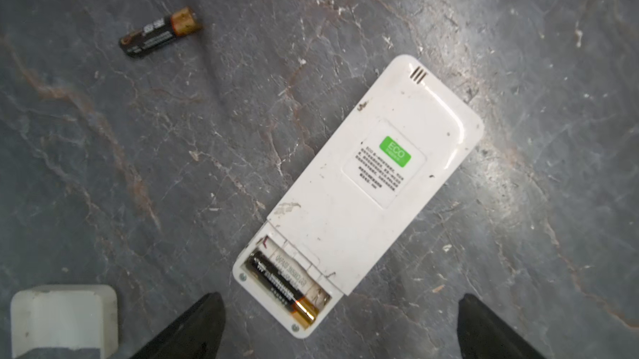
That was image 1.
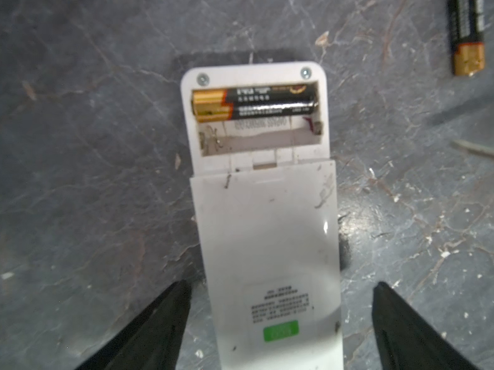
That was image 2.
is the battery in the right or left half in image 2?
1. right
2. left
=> 1. right
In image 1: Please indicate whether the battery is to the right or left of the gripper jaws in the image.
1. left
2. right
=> 1. left
